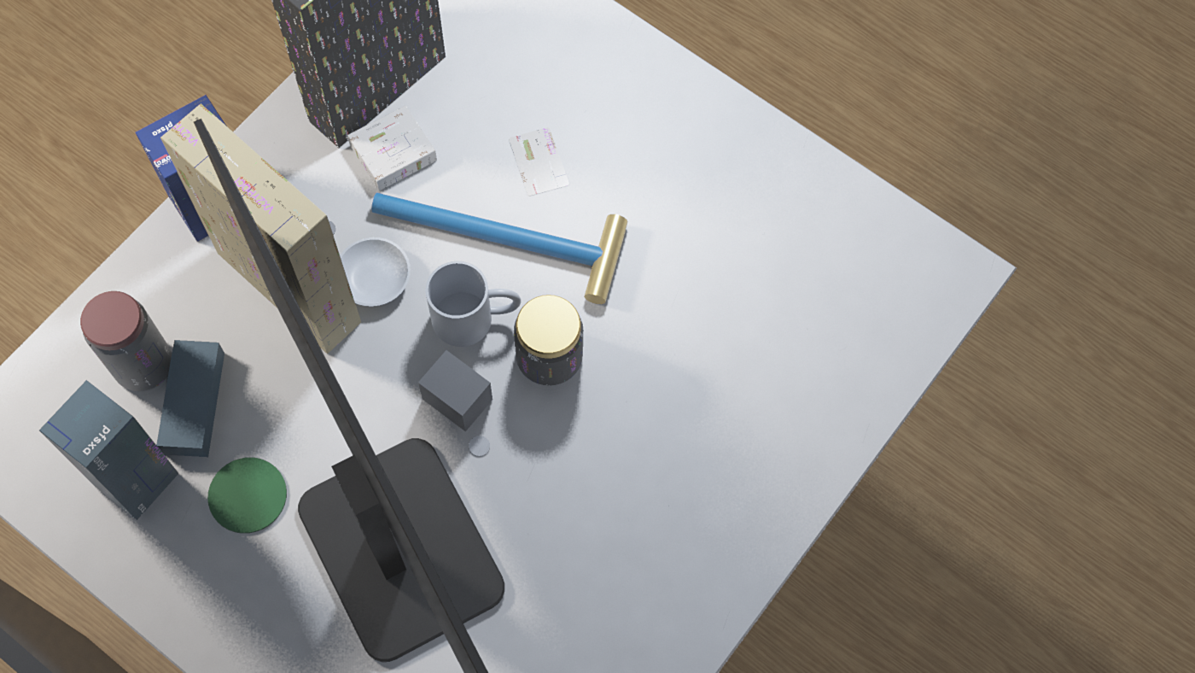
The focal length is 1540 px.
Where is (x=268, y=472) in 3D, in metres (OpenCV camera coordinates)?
(-0.377, 0.156, 1.758)

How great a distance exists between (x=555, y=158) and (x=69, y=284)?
126.1cm

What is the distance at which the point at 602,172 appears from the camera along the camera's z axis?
1.916 m

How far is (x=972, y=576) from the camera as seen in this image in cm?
261.8

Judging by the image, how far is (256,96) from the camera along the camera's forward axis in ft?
9.656

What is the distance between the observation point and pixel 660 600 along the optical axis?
67.52 inches

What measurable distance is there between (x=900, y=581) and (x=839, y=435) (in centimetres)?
90.4

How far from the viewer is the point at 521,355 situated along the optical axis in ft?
5.759

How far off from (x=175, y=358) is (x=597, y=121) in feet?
1.955

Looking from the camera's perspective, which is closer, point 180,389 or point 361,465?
point 361,465

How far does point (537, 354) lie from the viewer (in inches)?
67.82

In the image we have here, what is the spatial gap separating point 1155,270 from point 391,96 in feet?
5.215

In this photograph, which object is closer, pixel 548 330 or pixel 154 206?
pixel 548 330

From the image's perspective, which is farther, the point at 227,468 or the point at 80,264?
the point at 80,264

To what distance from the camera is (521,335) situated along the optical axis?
5.661 ft

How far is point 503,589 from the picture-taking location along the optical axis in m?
1.707

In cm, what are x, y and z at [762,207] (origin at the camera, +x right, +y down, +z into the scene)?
(20.5, -16.0, 190.2)
